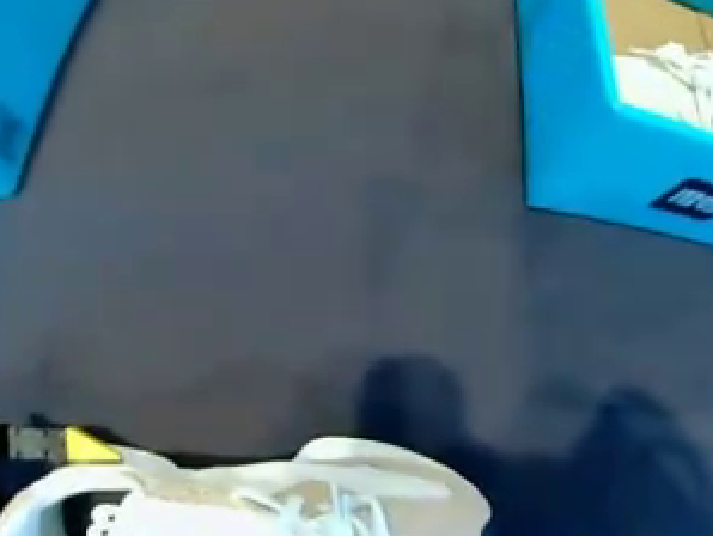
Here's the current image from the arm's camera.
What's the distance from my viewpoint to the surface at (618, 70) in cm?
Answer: 31.2
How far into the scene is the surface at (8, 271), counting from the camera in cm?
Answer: 33.9
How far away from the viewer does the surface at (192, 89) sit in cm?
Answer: 37.7
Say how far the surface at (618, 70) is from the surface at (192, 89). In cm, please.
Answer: 31.9
